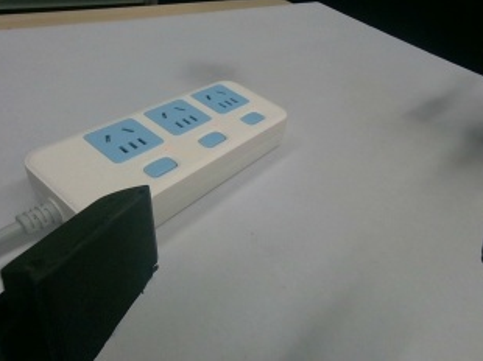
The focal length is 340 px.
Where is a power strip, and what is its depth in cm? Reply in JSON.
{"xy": [175, 148], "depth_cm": 20.8}
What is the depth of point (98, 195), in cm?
16.9
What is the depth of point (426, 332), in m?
0.18
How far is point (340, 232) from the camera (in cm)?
22.1
